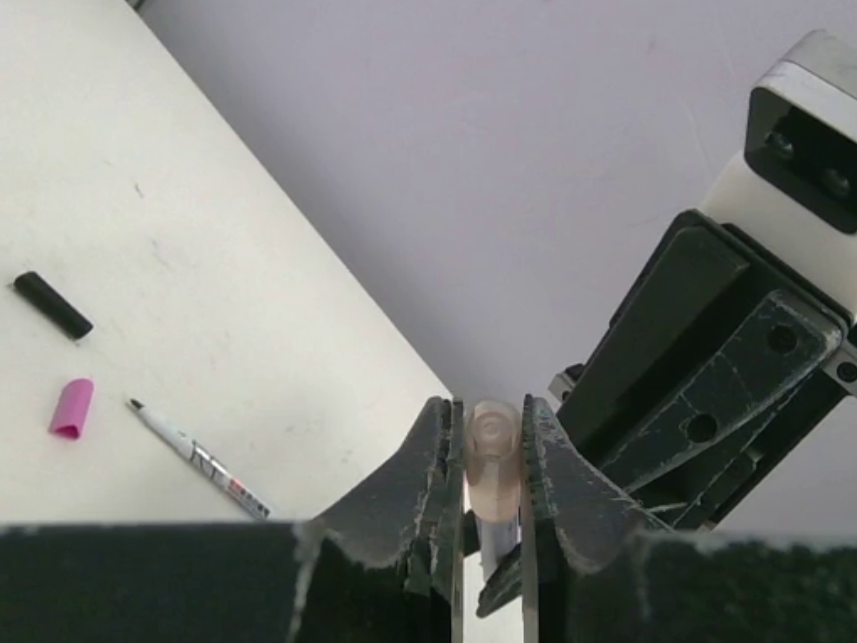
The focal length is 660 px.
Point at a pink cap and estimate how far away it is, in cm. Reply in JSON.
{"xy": [74, 404], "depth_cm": 32.2}
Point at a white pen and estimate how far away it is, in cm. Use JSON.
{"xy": [175, 438], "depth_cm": 36.0}
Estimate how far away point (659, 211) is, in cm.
57.4
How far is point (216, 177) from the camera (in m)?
0.543
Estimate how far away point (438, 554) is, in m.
0.073
